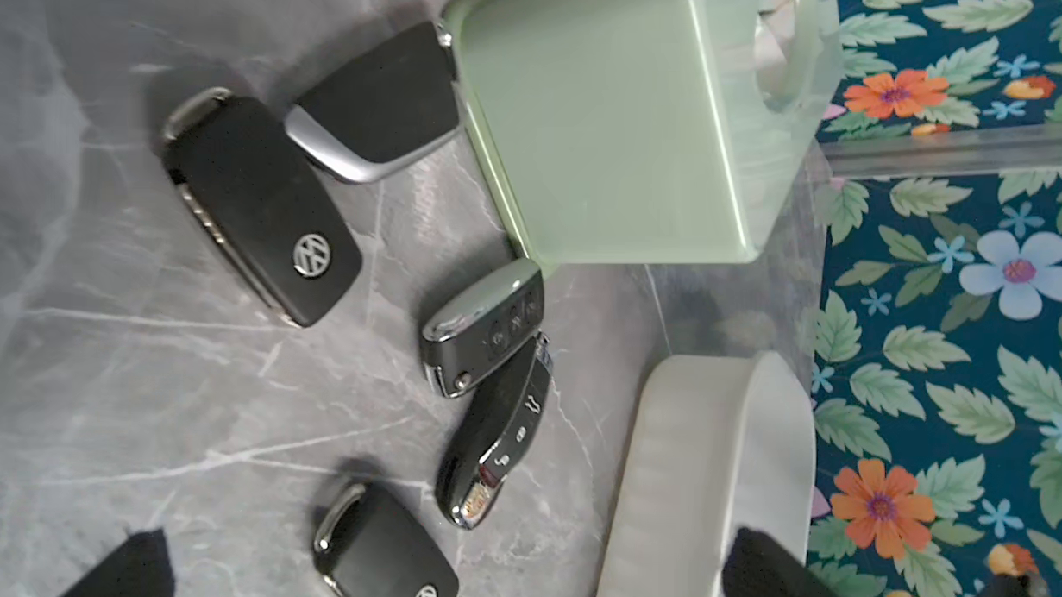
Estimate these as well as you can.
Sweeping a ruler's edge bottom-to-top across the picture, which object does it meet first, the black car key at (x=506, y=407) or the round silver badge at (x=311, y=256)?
the black car key

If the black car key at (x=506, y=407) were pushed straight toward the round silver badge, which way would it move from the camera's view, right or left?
left

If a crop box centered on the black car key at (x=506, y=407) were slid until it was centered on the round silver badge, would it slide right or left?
left

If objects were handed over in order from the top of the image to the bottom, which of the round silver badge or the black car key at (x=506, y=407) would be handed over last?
the black car key

